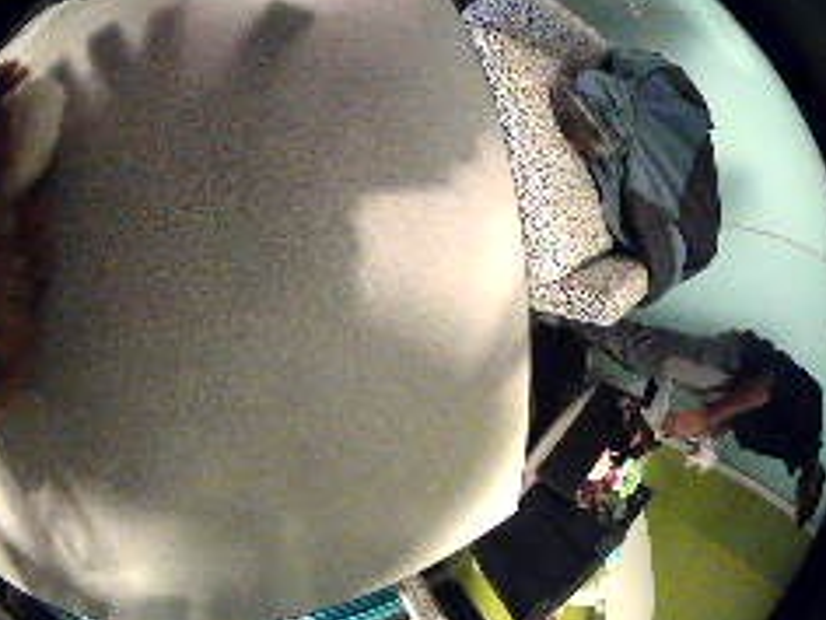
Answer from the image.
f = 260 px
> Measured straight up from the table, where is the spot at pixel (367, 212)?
roughly 0.0 centimeters
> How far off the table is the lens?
roughly 5.7 centimeters
